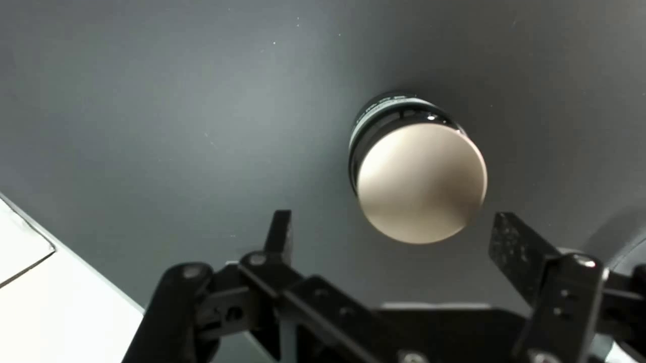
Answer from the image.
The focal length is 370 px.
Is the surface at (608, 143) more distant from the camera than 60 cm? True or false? False
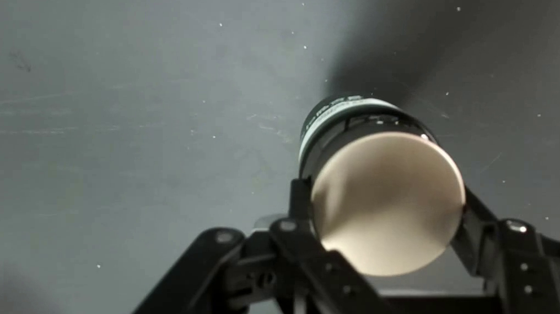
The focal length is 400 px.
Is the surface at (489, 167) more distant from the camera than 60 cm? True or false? False
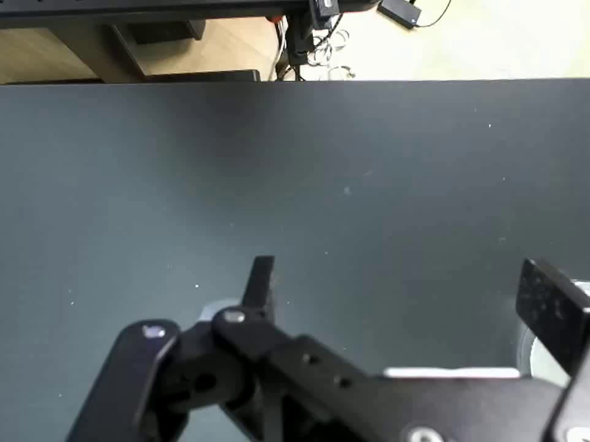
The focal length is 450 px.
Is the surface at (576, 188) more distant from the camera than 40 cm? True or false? True
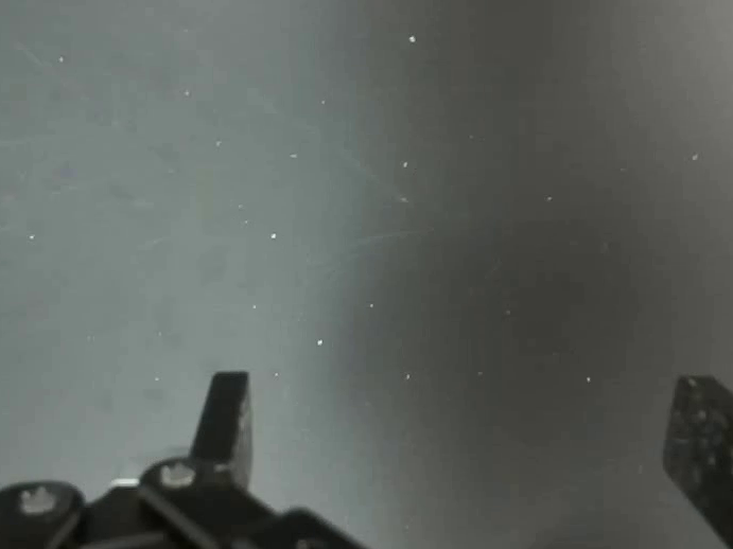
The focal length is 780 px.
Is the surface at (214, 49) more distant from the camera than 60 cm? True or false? False
